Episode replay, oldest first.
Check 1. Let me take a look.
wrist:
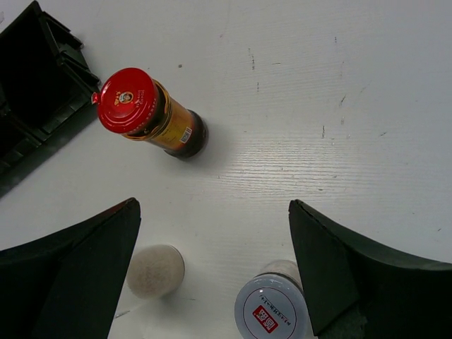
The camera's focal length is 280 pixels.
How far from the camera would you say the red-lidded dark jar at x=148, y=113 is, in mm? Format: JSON {"result_mm": 254}
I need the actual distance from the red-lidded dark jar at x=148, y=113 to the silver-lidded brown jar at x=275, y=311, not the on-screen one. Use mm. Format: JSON {"result_mm": 204}
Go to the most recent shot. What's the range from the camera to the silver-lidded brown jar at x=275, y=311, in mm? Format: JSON {"result_mm": 225}
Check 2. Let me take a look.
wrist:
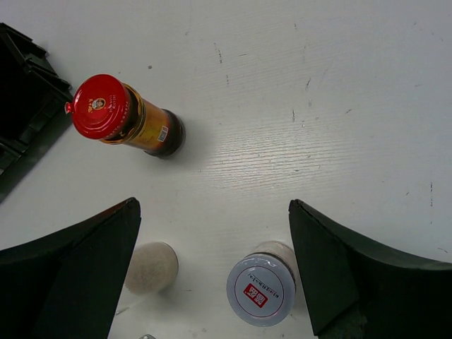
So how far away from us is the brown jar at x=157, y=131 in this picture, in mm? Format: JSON {"result_mm": 328}
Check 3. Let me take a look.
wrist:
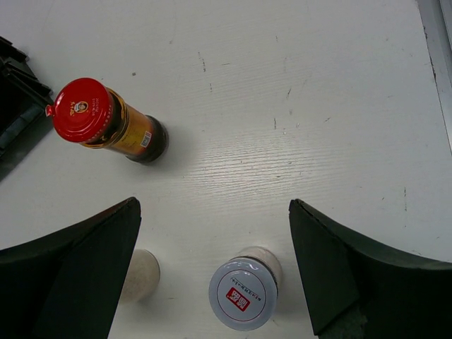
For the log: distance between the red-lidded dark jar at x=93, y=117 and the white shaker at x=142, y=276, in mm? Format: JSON {"result_mm": 198}
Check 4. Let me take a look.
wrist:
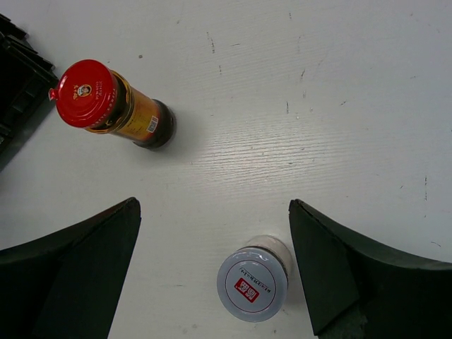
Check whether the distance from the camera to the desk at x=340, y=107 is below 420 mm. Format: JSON {"result": true}
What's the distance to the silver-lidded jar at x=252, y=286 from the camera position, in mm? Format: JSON {"result_mm": 237}
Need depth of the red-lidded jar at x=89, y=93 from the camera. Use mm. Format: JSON {"result_mm": 253}
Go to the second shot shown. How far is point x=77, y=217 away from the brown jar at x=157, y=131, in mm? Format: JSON {"result_mm": 218}
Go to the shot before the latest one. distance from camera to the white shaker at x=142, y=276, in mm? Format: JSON {"result_mm": 339}
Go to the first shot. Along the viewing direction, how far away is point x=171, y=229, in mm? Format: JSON {"result_mm": 374}
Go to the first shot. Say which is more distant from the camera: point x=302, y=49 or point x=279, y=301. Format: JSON {"result": "point x=302, y=49"}
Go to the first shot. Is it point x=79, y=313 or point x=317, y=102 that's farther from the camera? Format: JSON {"result": "point x=317, y=102"}
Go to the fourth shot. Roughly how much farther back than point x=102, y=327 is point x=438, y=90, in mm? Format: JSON {"result_mm": 190}
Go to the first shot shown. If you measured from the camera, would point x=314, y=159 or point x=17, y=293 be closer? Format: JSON {"result": "point x=17, y=293"}
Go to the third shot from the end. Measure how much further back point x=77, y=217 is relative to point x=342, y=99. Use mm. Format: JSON {"result_mm": 101}
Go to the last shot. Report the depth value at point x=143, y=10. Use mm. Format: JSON {"result_mm": 407}
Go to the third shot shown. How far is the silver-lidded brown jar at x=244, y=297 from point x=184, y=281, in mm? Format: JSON {"result_mm": 135}
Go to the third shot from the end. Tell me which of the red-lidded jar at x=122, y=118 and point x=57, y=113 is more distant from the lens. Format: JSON {"result": "point x=57, y=113"}
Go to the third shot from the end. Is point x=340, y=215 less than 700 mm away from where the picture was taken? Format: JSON {"result": true}
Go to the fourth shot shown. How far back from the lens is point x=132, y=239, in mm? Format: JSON {"result_mm": 136}
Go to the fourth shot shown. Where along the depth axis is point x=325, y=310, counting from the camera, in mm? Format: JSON {"result_mm": 97}
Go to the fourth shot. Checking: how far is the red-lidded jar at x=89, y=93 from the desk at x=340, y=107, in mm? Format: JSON {"result_mm": 267}
